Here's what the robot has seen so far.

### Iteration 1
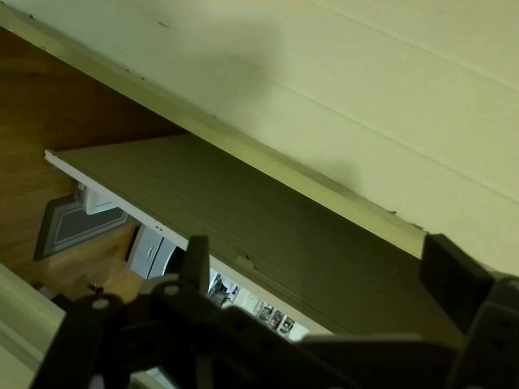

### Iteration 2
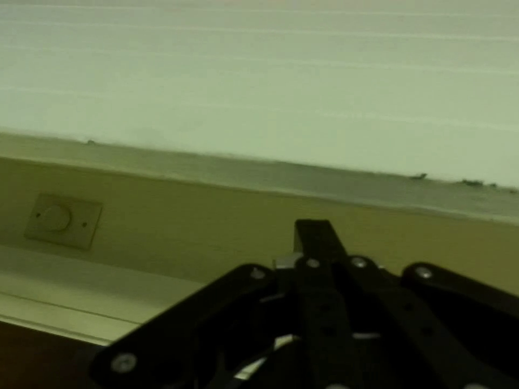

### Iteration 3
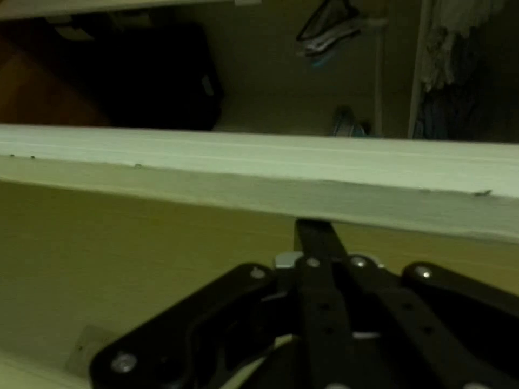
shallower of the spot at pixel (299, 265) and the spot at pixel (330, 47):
the spot at pixel (299, 265)
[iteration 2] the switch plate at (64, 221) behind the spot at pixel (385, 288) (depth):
46.2 cm
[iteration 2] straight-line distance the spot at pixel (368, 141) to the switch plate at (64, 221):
52.1 cm
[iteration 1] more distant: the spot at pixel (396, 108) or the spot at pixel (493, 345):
the spot at pixel (396, 108)
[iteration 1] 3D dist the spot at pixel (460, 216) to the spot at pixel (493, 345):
20.0 cm
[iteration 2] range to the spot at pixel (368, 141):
17.5 cm
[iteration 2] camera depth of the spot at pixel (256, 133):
18.1 cm
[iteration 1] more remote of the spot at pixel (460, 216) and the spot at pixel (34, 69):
the spot at pixel (34, 69)
